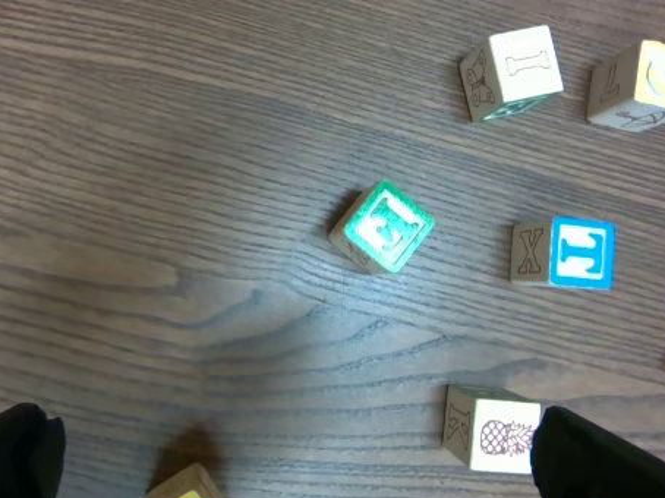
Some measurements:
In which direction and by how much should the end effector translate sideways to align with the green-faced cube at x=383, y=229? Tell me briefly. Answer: Maybe 4.4 centimeters to the right.
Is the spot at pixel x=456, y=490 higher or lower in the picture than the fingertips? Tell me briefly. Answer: The spot at pixel x=456, y=490 is lower in the picture.
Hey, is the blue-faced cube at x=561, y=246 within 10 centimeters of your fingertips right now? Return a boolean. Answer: False
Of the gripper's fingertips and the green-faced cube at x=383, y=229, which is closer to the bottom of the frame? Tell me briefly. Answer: The gripper's fingertips are nearer the bottom of the frame than the green-faced cube at x=383, y=229.
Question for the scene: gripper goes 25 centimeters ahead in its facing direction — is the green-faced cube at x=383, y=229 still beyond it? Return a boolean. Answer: False
